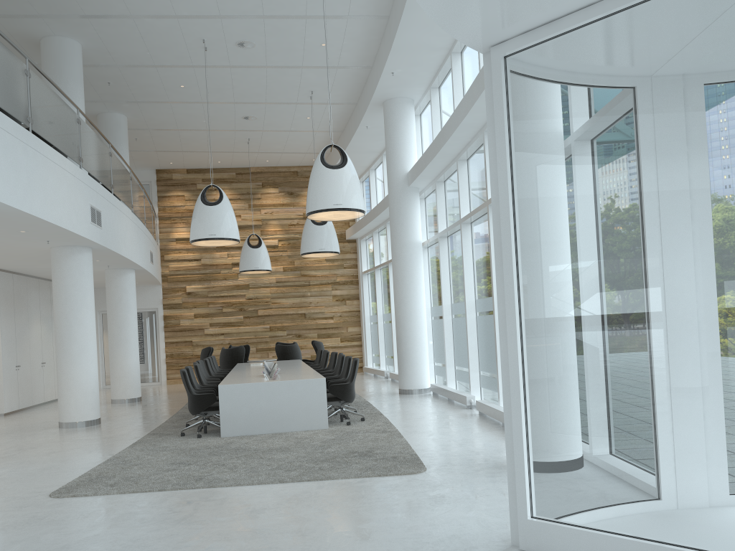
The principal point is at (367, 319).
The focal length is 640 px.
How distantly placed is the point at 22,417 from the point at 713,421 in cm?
1301

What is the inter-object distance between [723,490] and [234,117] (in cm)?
1447

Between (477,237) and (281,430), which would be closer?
(281,430)

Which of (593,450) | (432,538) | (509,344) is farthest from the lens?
(432,538)

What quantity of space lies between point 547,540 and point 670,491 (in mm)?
807

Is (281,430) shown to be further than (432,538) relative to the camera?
Yes

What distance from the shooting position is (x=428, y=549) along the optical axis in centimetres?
402

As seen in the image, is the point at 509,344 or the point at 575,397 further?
the point at 509,344

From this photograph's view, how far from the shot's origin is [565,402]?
3708 mm

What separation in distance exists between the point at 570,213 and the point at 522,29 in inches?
44.5

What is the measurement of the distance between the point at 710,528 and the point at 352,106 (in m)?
13.6

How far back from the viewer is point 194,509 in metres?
5.27

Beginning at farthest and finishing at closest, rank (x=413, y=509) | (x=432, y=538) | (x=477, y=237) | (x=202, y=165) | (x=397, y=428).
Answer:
(x=202, y=165) → (x=477, y=237) → (x=397, y=428) → (x=413, y=509) → (x=432, y=538)

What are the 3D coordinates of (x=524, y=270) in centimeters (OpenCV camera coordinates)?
(96, -30, 388)

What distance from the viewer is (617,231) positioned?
11.4 feet

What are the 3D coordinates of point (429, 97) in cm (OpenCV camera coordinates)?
(128, -456, 1309)

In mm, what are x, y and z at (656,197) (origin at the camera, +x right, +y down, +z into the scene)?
(1502, -634, 3309)

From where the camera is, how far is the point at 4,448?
29.5ft

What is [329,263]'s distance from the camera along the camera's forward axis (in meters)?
20.4

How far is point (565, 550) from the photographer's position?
3.70 metres

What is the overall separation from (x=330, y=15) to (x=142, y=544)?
920 centimetres

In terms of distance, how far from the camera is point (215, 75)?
1291cm

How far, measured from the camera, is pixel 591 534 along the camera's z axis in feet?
11.7
